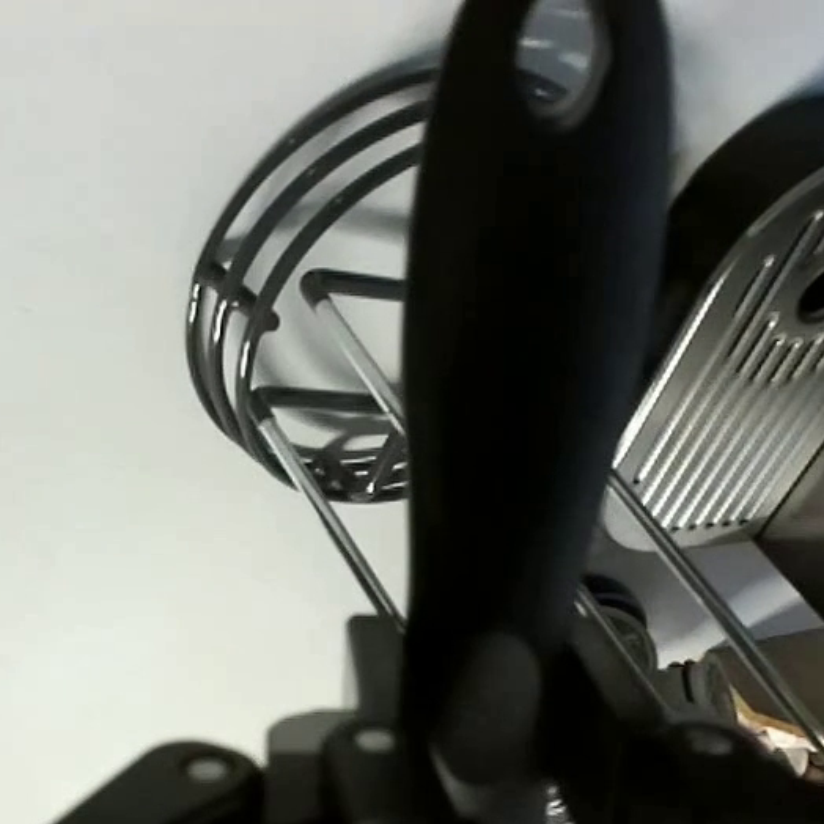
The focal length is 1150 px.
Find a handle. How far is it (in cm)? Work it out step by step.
Location: (541, 202)
Endpoints: (477, 780), (552, 106)
Apparent size = √((552 - 477)² + (780 - 106)²) = 678 px
Actual size ≈ 8.6 cm
Depth = focal length × actual size / apparent size = 1150 × 8.6 / 678 = 14.6 cm
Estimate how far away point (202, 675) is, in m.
0.55
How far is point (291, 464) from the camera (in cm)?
41.0
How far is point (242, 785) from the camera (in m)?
0.12
